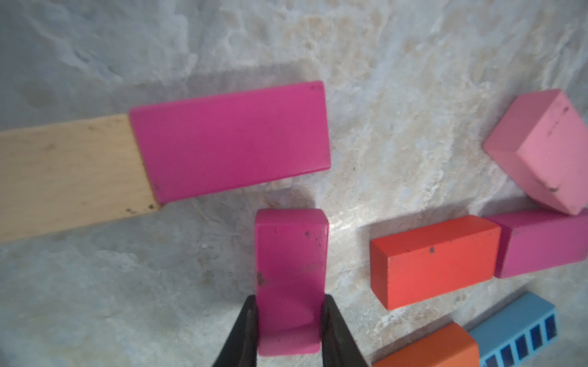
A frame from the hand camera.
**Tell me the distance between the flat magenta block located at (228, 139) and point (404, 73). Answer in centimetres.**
7.8 cm

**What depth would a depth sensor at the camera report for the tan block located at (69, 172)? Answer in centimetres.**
6.3 cm

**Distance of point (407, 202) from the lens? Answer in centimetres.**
10.2 cm

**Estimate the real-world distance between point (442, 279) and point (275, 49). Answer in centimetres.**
12.1 cm

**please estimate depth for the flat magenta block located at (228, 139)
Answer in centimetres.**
6.7 cm

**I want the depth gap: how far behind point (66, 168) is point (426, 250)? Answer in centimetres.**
2.9 cm

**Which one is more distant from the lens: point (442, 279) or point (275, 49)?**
point (442, 279)

